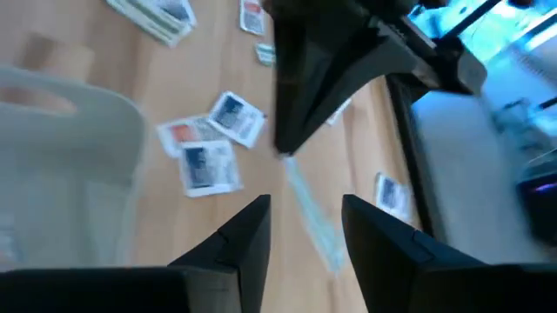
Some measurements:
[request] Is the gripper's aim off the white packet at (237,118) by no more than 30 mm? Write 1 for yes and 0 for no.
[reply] 0
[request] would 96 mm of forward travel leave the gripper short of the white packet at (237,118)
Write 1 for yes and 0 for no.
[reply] 1
